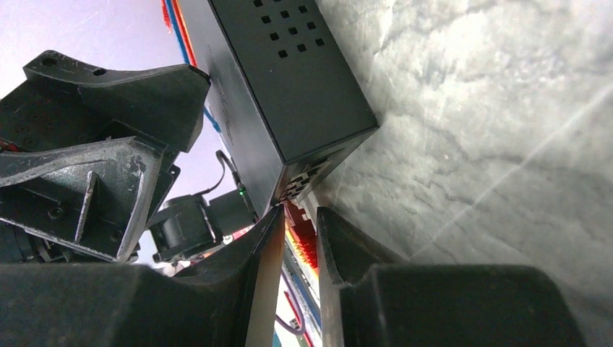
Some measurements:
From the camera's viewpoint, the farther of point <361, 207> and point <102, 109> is point <102, 109>.
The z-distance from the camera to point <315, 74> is 3 inches.
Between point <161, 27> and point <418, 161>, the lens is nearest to point <418, 161>.
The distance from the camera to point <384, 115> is 3 inches.
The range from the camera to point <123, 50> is 22 inches.
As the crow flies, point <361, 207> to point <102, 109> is 7 inches.
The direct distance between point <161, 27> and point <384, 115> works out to 24 inches.
